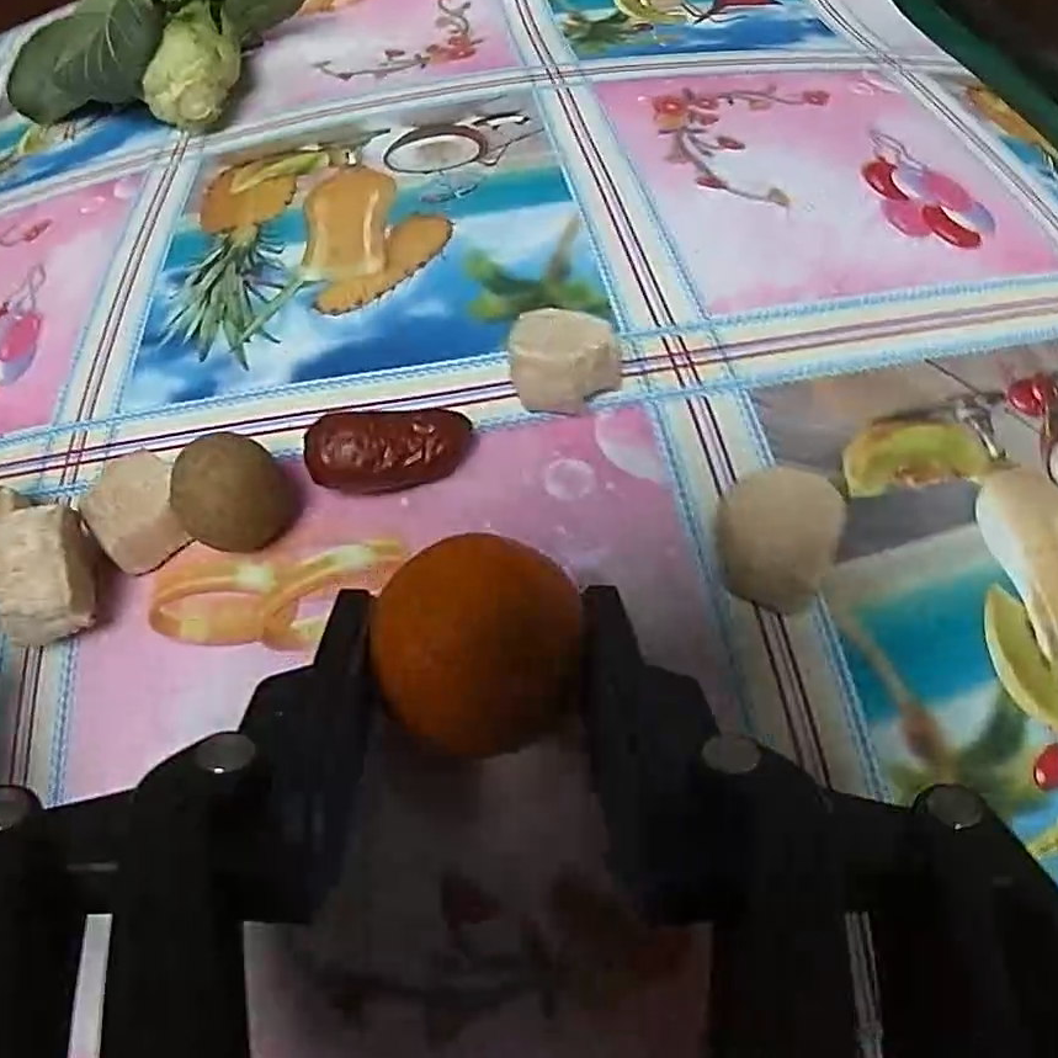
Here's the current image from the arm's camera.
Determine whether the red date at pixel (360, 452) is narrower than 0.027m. Yep.
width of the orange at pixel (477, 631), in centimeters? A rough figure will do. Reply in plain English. The span of the orange at pixel (477, 631) from edge to edge is 3cm.
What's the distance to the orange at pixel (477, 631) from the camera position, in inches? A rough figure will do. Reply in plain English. The z-distance from the camera to the orange at pixel (477, 631) is 4in.
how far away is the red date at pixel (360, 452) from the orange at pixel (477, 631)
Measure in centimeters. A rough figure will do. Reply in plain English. Straight-line distance, the orange at pixel (477, 631) to the red date at pixel (360, 452): 5cm.
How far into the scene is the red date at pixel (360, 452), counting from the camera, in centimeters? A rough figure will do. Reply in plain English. In camera coordinates, the red date at pixel (360, 452) has a depth of 14cm.
